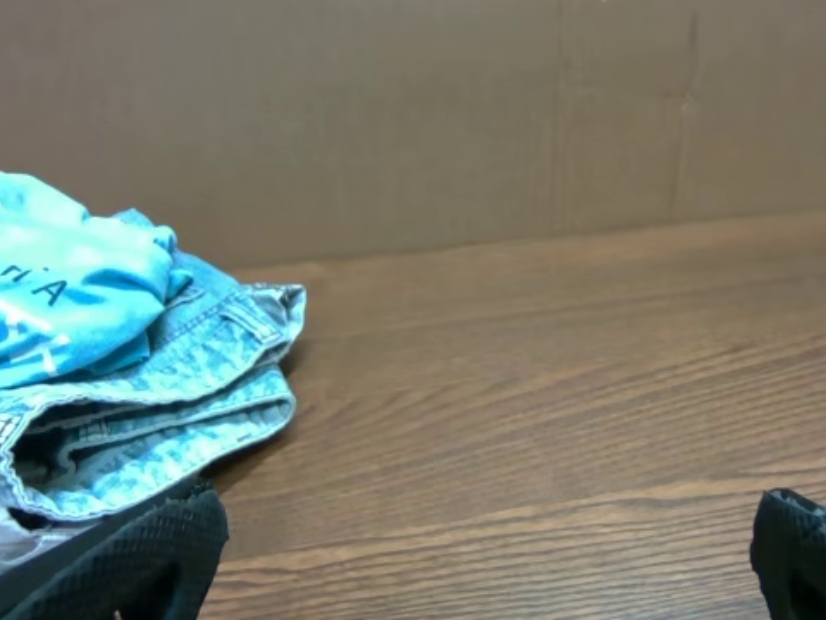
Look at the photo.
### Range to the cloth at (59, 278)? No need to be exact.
Approximately 29 centimeters

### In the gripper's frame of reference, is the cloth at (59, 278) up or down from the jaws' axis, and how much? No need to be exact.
Down by 4 centimeters

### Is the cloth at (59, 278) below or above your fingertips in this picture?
Above

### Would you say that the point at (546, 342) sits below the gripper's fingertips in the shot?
No

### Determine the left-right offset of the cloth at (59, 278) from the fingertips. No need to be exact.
Left by 23 centimeters

